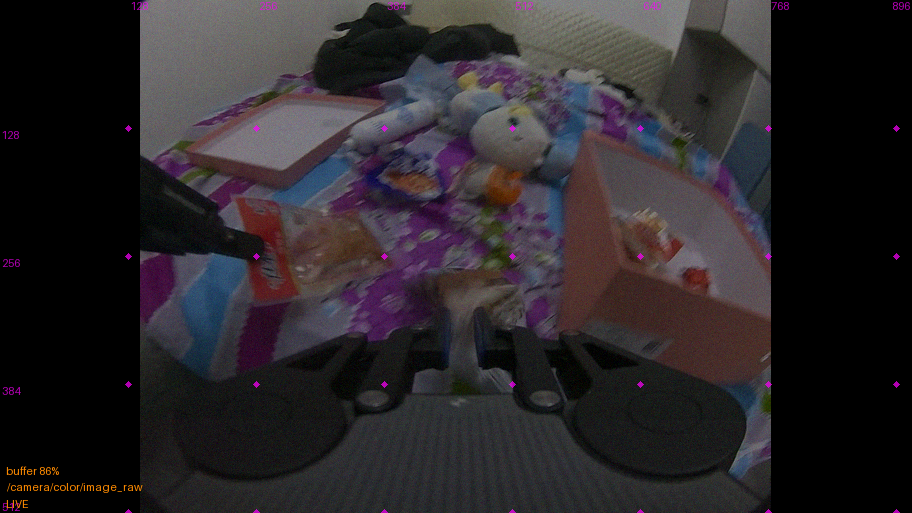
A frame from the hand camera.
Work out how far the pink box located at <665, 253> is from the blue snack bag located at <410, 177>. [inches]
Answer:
15.0
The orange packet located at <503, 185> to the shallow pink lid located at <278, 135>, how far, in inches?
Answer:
18.3
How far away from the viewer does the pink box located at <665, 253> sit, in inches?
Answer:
13.5
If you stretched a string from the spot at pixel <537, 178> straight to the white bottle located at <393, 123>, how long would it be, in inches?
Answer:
10.7
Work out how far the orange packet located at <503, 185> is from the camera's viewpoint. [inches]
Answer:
15.4
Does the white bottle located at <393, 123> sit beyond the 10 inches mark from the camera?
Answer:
yes
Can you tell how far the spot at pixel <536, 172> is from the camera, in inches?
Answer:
18.5
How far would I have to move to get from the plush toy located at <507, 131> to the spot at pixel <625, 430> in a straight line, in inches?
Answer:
17.8
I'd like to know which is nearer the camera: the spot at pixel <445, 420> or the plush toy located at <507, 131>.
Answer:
spot at pixel <445, 420>
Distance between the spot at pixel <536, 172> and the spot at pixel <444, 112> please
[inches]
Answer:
10.0
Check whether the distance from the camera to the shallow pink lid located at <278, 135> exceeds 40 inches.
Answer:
no
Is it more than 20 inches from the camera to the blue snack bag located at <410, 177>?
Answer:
no
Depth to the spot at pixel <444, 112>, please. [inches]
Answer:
23.0
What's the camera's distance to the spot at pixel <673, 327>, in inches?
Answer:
7.3
